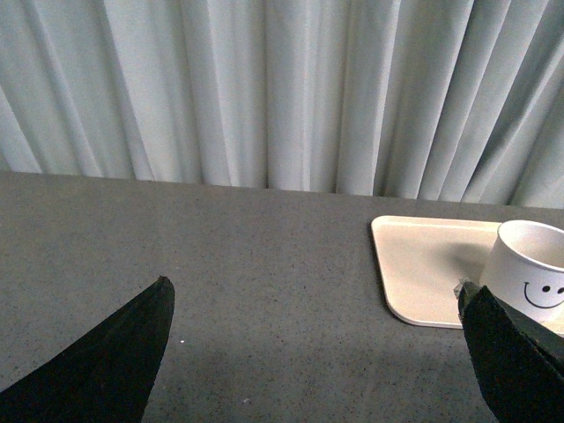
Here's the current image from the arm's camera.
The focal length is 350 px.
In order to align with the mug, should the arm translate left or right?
right
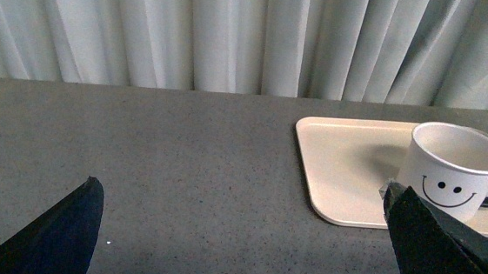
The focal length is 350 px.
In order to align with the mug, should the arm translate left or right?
right
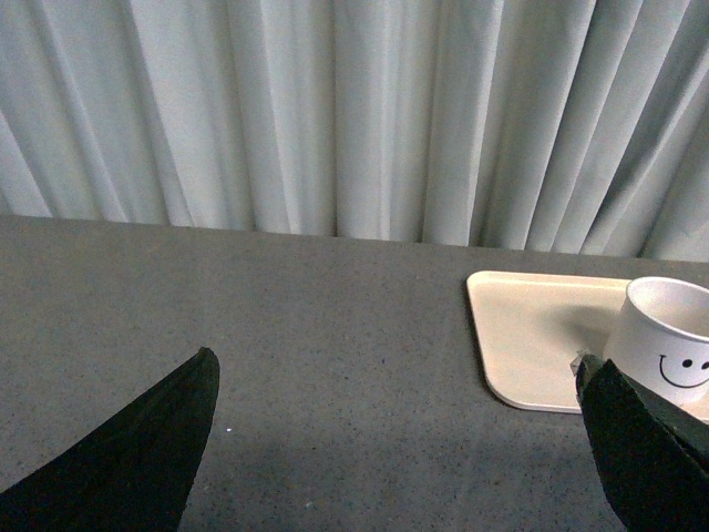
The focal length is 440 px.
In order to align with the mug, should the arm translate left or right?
right
